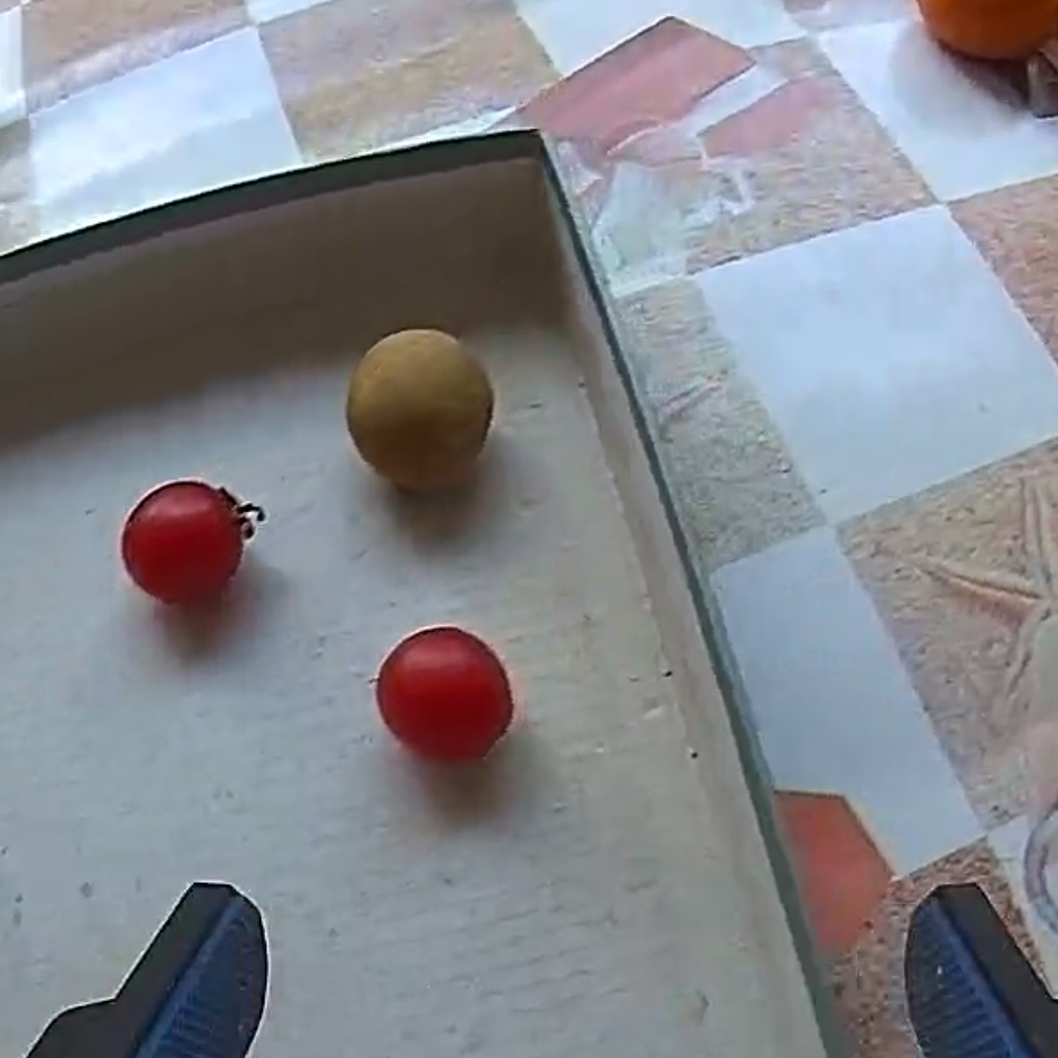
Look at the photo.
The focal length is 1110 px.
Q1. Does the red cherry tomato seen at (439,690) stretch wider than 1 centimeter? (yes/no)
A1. yes

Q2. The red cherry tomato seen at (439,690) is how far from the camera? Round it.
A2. 7 inches

